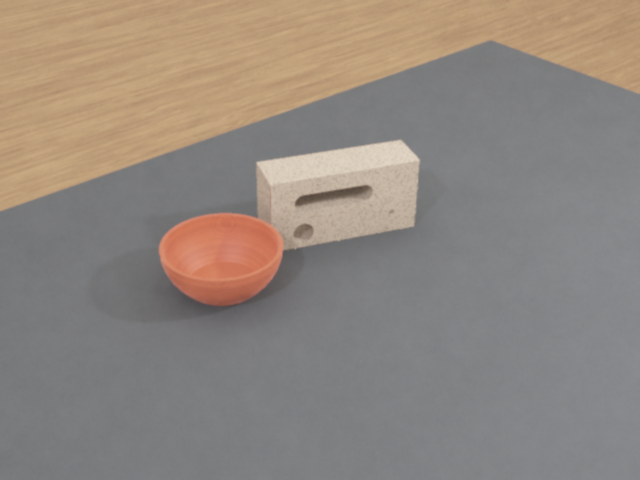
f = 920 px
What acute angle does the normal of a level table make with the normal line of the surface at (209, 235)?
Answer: about 67 degrees
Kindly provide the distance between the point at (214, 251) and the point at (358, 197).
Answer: about 0.121 m
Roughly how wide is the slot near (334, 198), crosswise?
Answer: about 0.015 m
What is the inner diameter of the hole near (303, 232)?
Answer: about 0.017 m
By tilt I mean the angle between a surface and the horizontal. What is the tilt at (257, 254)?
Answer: about 55 degrees
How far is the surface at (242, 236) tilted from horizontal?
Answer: about 66 degrees
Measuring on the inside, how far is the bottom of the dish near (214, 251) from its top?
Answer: about 0.032 m
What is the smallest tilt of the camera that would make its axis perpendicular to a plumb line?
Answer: about 33 degrees
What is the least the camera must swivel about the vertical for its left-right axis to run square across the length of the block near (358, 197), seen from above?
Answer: about 70 degrees
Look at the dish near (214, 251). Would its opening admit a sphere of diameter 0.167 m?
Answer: no
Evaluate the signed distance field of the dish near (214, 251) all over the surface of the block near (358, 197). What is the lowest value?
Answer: about 0.010 m
